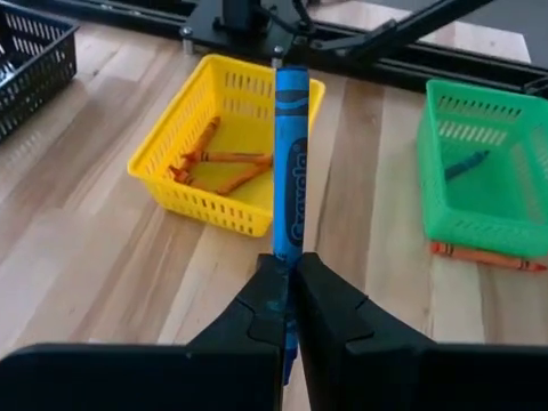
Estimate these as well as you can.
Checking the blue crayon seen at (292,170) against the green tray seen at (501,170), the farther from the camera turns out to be the green tray.
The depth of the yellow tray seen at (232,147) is 34.8 cm.
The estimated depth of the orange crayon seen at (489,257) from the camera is 30.0 cm.
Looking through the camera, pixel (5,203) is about 28.9 cm away.
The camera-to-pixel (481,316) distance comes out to 27.7 cm.
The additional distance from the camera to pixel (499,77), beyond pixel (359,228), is 13.2 cm.
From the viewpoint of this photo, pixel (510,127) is 36.0 cm away.
